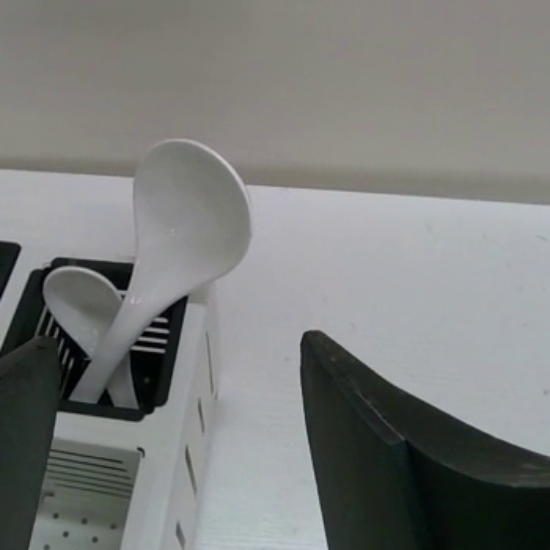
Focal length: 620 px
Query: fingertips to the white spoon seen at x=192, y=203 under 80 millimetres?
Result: no
